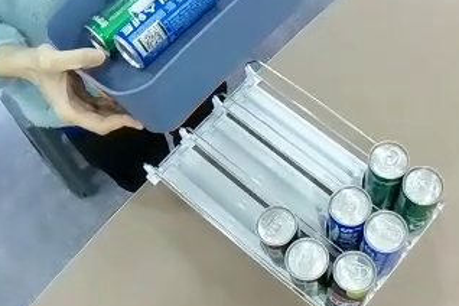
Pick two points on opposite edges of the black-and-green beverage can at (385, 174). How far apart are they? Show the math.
Physical span ≈ 4.2 cm
Opposite edges: (367, 168), (400, 180)
Span in the image = √((400 − 367)² + (180 − 168)²) = 35 px
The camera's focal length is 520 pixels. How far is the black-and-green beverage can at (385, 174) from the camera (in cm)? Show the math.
Depth = focal length × physical span / span in the image = 520 × 4.2 / 35 = 62.4 cm
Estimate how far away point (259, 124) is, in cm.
81.0
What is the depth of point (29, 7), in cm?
57.0
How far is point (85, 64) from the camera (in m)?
0.494
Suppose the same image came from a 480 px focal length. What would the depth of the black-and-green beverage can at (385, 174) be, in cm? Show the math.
Depth = focal length × physical span / span in the image = 480 × 4.2 / 35 = 57.6 cm
